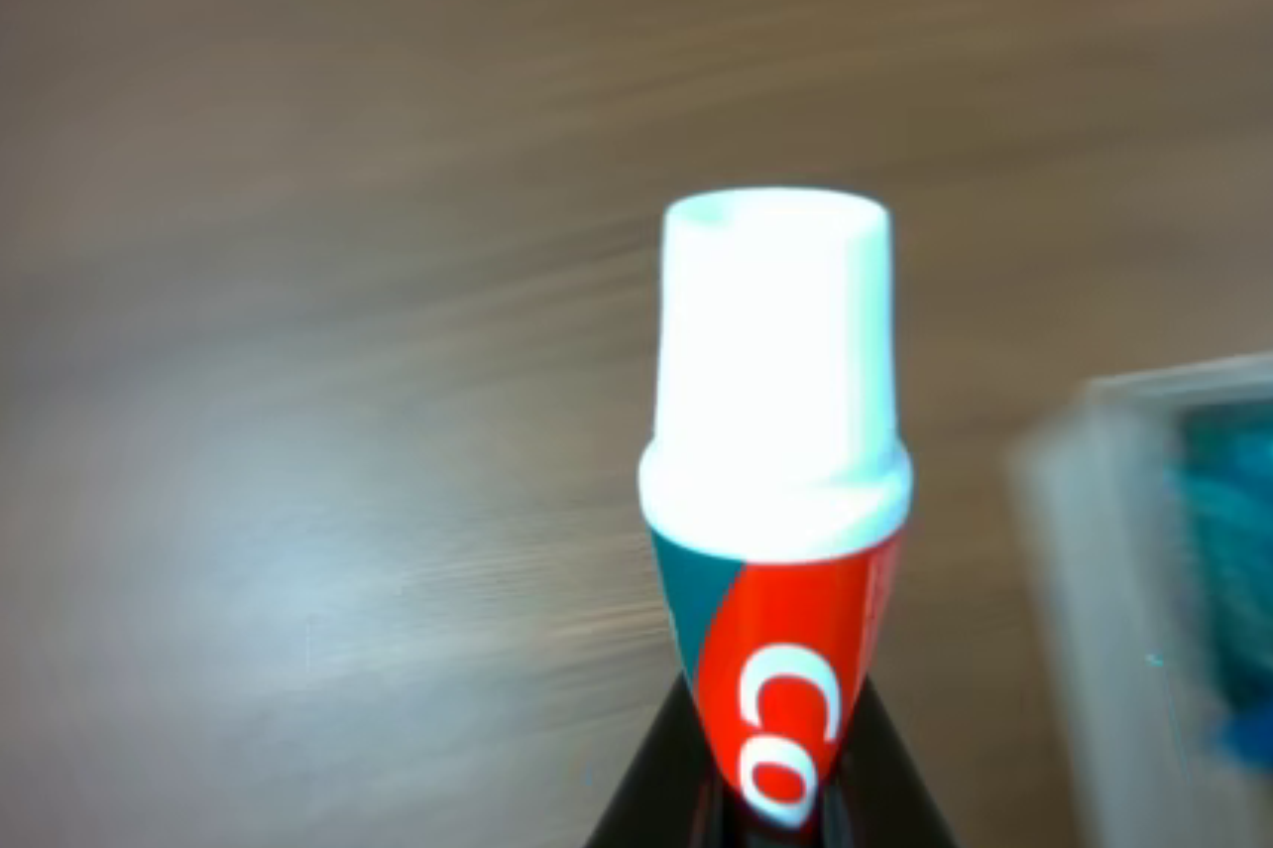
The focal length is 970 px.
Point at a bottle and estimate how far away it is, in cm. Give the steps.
Pixel: (771, 474)
Edges: (655, 545), (896, 545)
Apparent size = 896 − 655 = 241 px
Real size ≈ 1.9 cm
Depth = focal length × real size / apparent size = 970 × 1.9 / 241 = 7.6 cm
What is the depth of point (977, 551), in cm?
33.1
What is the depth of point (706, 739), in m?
0.076
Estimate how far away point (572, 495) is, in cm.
33.6
